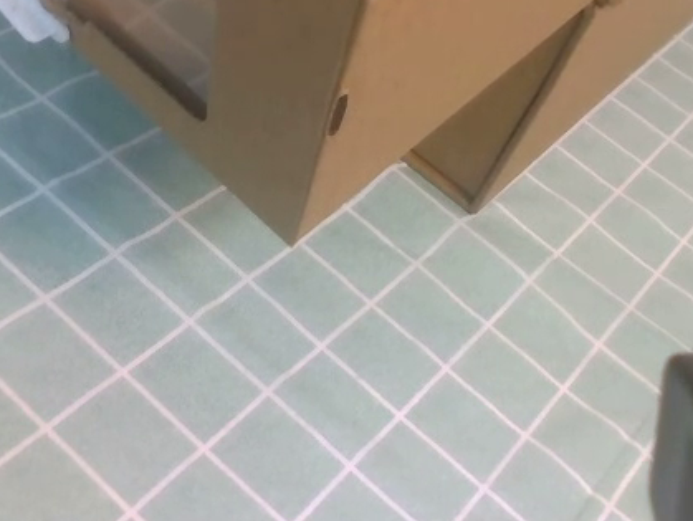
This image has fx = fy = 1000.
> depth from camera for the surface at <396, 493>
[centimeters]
43.8
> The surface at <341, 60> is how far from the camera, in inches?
10.5
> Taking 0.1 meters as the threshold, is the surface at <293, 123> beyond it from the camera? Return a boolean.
true
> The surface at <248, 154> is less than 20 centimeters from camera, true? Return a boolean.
false
